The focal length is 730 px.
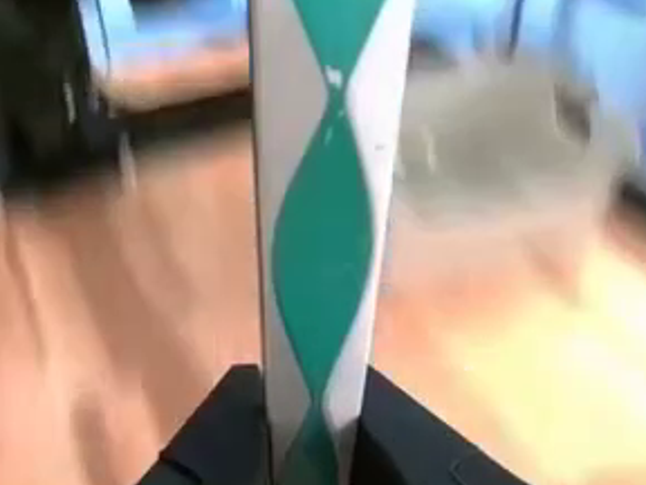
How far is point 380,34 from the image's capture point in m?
0.067

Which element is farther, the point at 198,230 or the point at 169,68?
the point at 169,68

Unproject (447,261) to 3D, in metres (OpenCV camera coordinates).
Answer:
(0.077, 0.013, 0.474)

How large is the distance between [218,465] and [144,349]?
1.252ft

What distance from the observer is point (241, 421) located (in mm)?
82

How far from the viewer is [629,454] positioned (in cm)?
39.3

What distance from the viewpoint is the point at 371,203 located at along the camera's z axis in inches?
2.90

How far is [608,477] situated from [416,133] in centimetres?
27.7

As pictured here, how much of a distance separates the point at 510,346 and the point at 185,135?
31.6 centimetres

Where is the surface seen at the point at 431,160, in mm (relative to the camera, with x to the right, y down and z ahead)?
(81, -62, 574)

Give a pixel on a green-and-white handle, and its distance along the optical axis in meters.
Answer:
(333, 207), 0.073 meters

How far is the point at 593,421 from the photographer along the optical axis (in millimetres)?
409

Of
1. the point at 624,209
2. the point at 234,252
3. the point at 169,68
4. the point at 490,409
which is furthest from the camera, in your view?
the point at 169,68

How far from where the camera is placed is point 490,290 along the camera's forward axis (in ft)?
1.593

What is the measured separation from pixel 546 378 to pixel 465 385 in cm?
4.6

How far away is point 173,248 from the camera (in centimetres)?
51.2

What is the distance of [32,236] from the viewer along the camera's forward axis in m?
0.517

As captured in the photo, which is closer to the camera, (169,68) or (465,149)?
(465,149)
